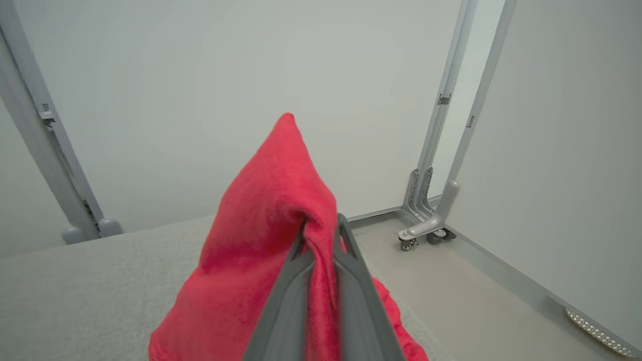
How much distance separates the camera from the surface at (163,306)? 9.6 inches
